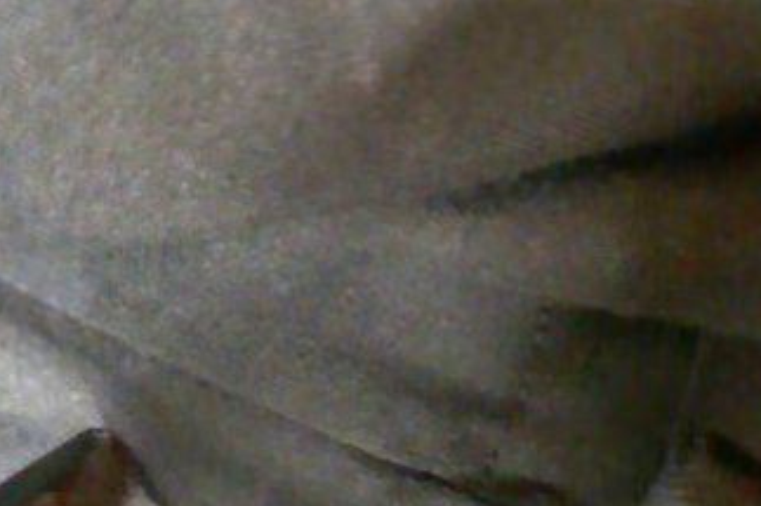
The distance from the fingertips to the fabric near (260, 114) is five centimetres.
